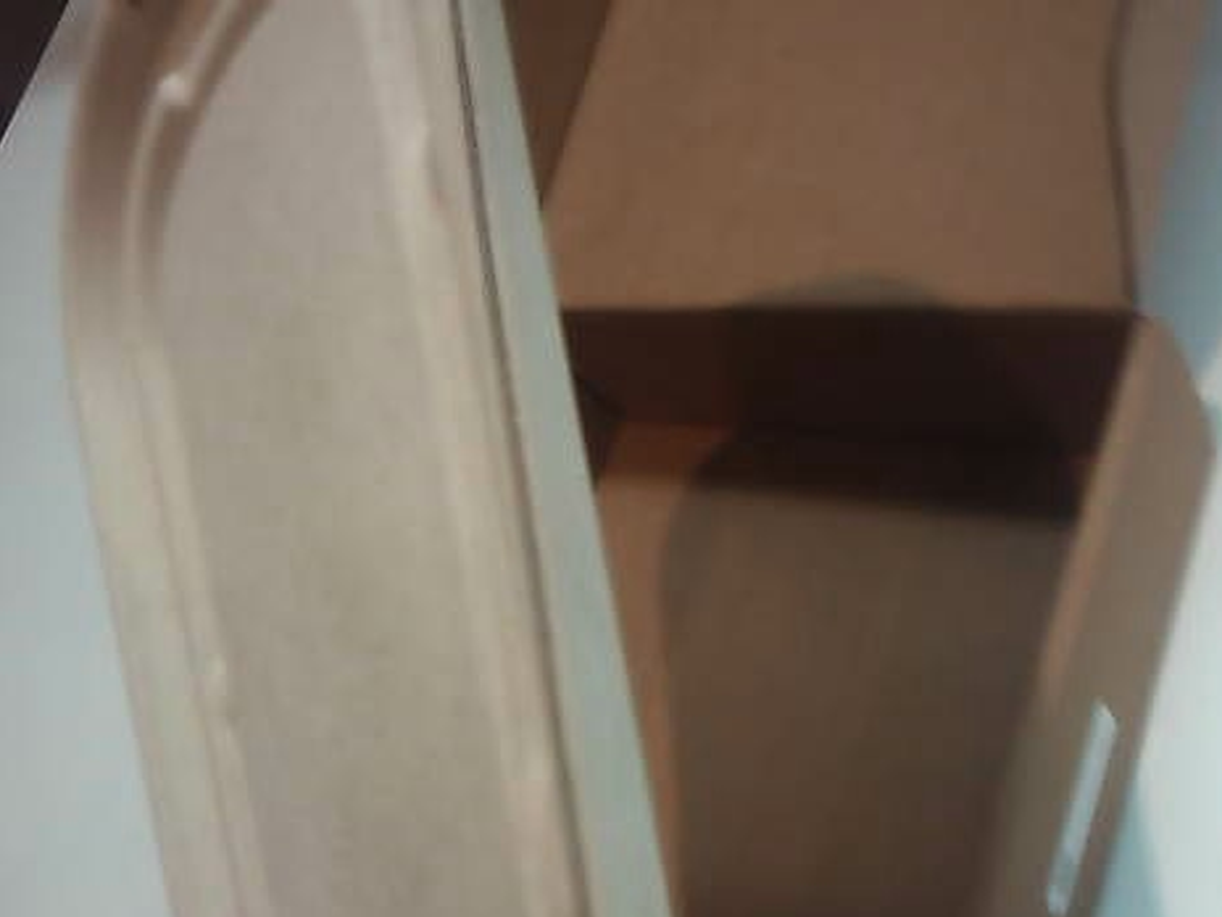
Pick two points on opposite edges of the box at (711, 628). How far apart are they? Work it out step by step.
Physical size ~ 21.0 cm
Endpoints: (118, 631), (1164, 627)
Apparent size = sqrt((1164 - 118)**2 + (631 - 627)**2) = 1046 px
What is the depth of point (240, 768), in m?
0.175
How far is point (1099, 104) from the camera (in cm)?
26.6
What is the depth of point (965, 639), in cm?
30.9
